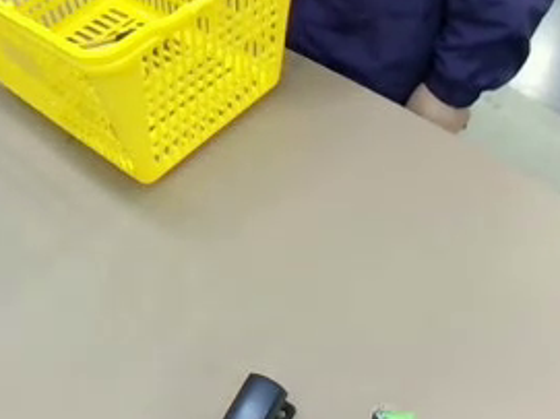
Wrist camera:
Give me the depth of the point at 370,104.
74.3 centimetres
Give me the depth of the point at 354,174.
68.9 centimetres
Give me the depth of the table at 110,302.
61.4 centimetres
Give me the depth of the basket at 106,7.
87.5 centimetres
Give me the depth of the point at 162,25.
54.1 centimetres
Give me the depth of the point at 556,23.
225.6 centimetres
